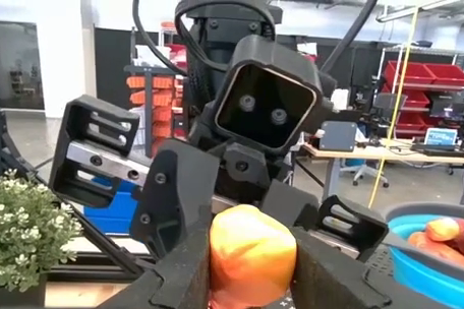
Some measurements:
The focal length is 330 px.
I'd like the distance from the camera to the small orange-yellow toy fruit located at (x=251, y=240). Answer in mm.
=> 87 millimeters
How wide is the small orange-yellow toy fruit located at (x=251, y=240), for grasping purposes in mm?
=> 23 millimeters
